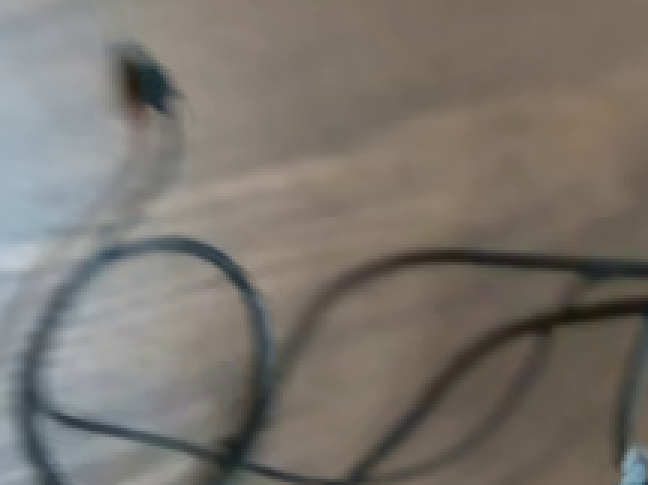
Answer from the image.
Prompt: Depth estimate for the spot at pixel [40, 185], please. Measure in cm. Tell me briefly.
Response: About 37.3 cm from the camera.

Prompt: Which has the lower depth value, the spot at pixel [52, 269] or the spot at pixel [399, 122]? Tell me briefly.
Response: The spot at pixel [52, 269], I think.

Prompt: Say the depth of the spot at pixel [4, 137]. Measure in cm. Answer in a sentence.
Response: It's about 36.7 cm away.

